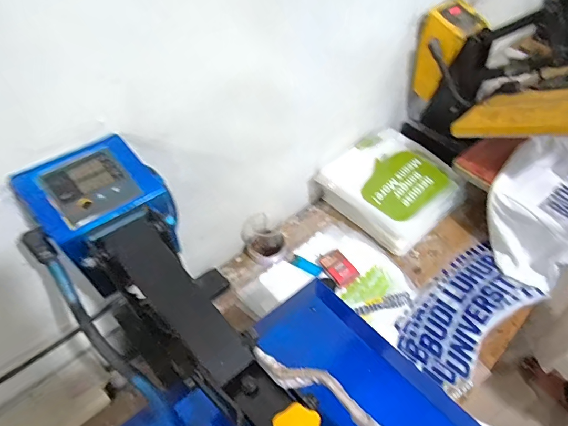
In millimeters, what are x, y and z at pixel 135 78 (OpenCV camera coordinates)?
(-228, -213, 710)

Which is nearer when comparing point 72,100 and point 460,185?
point 72,100

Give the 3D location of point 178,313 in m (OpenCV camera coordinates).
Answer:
(-0.111, 0.113, 0.470)

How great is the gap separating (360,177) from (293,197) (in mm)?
160

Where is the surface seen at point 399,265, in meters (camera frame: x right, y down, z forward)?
(0.258, 0.116, 0.859)

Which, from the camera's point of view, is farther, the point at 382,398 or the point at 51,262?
the point at 51,262

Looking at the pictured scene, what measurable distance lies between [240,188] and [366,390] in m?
0.490

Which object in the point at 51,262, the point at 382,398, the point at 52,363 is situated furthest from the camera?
the point at 52,363

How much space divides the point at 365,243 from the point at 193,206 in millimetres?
376

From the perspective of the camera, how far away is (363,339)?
0.541 m

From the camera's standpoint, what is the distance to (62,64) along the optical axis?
674mm

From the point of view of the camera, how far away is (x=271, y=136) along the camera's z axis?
81.7 cm

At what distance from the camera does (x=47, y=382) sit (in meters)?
0.714

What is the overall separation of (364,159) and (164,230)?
58.0 cm

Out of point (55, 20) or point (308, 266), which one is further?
point (308, 266)

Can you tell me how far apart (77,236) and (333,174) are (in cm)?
56.3

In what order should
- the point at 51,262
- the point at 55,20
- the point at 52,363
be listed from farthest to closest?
the point at 52,363, the point at 55,20, the point at 51,262

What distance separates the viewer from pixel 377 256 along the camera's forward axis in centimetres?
88.0

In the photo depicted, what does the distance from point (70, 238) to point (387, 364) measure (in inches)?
16.07

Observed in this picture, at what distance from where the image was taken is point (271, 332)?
1.773ft

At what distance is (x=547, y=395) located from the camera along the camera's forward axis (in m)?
1.327

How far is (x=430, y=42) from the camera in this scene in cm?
89.3

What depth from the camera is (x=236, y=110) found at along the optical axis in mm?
773
